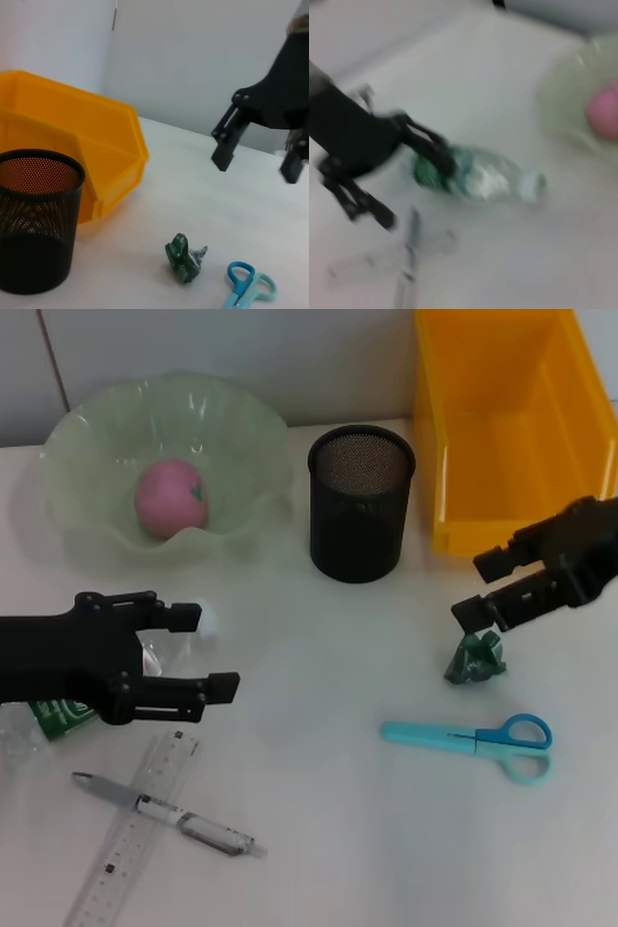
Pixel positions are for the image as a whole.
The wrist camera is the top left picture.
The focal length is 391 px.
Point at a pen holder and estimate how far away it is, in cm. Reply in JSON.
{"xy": [33, 219], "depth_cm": 31.3}
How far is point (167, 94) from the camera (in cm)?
85.5
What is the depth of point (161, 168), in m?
0.631
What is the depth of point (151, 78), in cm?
85.2
